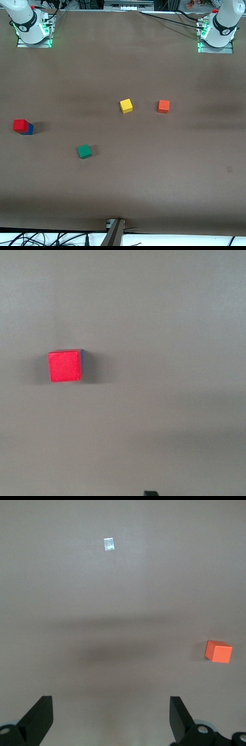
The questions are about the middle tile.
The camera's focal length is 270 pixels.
distance camera the red block located at (65, 366)
Tell me briefly. I'd say 17.5 inches.
Width of the red block located at (65, 366) please. Tell me briefly. Just about 2.1 inches.
